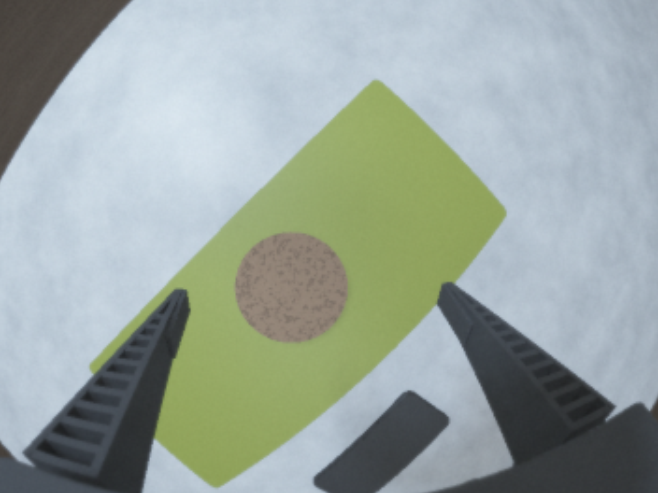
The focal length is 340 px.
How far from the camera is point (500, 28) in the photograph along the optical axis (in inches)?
13.32

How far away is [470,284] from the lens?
1.102 feet

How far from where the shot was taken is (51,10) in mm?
1052

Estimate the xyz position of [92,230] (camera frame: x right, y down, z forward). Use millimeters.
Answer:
(-244, -10, 298)

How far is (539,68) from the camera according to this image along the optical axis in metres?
0.34

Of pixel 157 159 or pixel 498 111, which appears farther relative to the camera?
pixel 498 111

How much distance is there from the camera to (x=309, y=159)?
31.8 cm

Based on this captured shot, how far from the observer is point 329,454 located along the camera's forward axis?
1.070ft

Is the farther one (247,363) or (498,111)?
(498,111)

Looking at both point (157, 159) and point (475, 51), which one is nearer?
point (157, 159)

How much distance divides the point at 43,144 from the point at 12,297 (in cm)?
19.5

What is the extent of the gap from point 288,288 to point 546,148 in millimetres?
335

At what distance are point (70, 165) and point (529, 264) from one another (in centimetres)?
52.2

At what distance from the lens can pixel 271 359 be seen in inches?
12.51

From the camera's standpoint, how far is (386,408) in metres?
0.33

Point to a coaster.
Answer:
(290, 286)

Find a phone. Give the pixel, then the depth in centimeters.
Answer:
(382, 450), 32.3 centimeters

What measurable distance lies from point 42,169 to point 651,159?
2.803 ft

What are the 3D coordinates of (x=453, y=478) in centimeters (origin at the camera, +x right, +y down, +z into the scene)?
(16.0, 28.7, 34.1)
